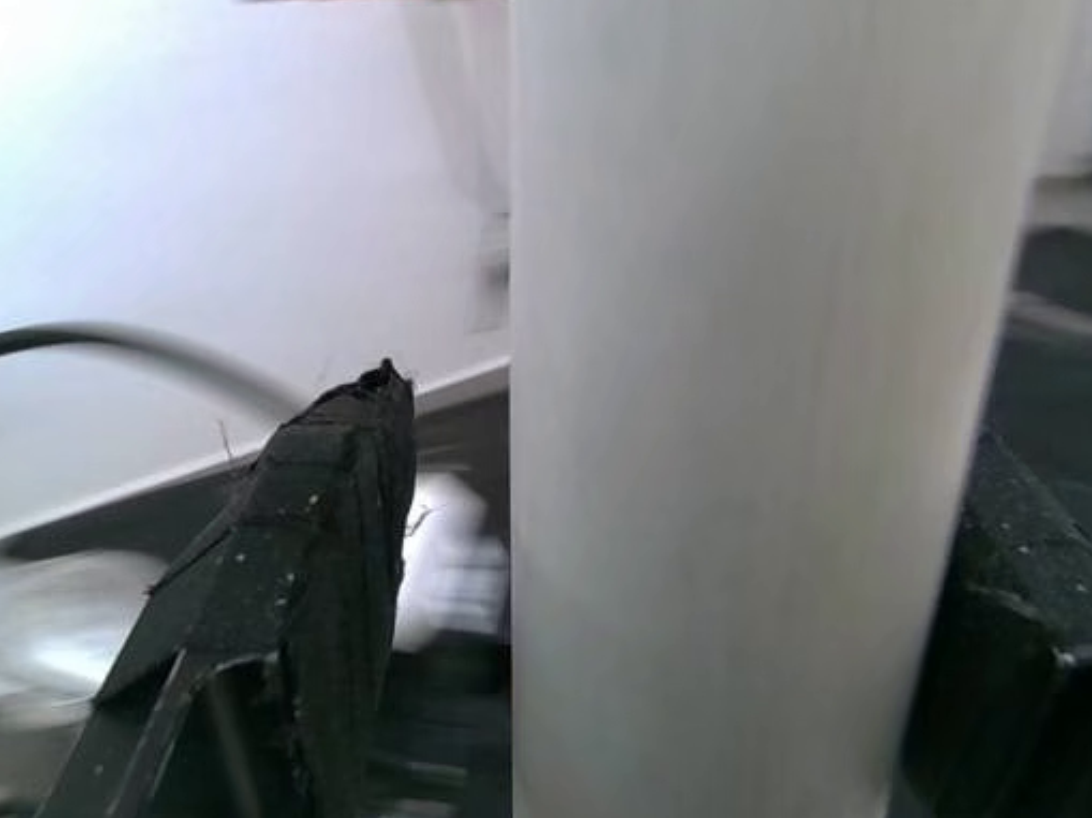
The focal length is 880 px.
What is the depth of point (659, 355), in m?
0.057
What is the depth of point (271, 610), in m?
0.064
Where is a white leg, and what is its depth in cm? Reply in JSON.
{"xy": [769, 316], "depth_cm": 5.4}
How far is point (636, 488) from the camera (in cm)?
6.1
